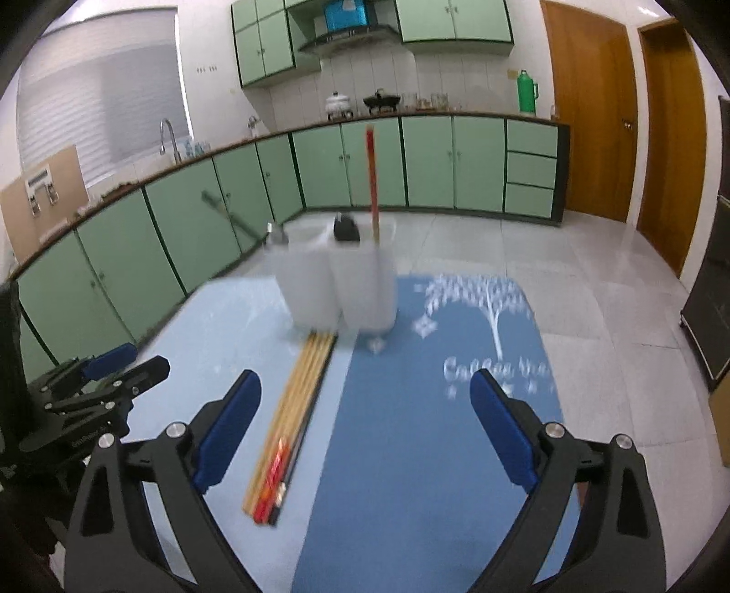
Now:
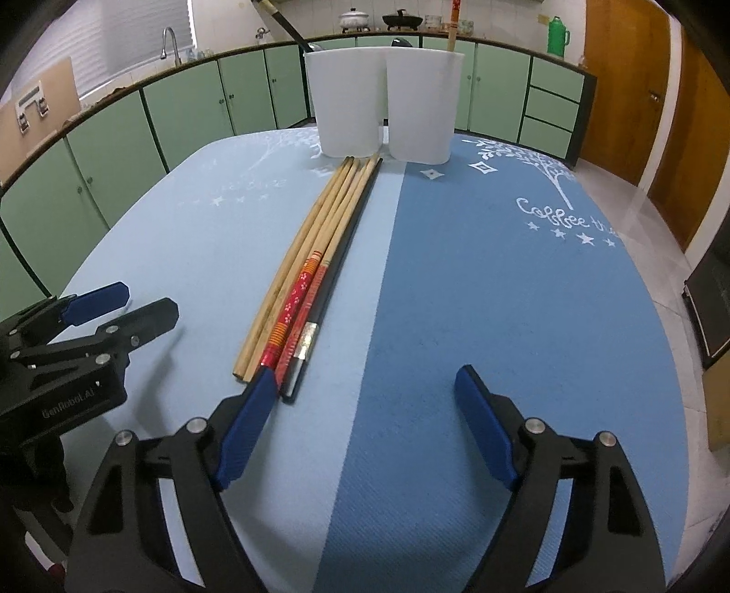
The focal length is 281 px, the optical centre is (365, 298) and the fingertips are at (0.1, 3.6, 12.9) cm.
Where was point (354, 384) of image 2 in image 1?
[306, 519]
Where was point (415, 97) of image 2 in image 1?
[355, 287]
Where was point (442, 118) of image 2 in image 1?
[379, 300]
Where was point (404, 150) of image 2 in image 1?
[355, 320]
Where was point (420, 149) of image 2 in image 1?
[367, 322]
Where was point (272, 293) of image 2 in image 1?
[260, 463]
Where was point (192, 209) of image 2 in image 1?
[196, 376]
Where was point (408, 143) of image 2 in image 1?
[356, 317]
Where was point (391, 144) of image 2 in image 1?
[345, 313]
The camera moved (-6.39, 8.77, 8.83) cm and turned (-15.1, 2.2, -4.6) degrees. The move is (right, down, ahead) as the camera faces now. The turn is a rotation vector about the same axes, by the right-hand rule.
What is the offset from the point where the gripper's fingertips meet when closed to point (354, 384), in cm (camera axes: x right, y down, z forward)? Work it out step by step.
Match in image 1: (306, 519)
Lens distortion: too large to triangulate
Depth by eye ≈ 12.2 cm
Right of the camera ≈ -0.5 cm
Down from the camera ≈ 3.9 cm
Offset = (right, down, depth) - fingertips = (-0.5, 3.9, 12.2) - (0.1, 3.6, 12.9) = (-0.6, 0.3, -0.7) cm
Between the fingers? yes
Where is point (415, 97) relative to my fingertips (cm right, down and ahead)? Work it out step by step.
Match in image 1: (355, 287)
Lens distortion: too large to triangulate
Depth by eye ≈ 20.5 cm
Right of the camera ≈ 4.6 cm
Down from the camera ≈ -18.3 cm
Offset = (right, down, depth) - fingertips = (4.6, -18.3, 20.5) - (0.1, 3.6, 12.9) = (4.5, -21.9, 7.6) cm
Between the fingers? no
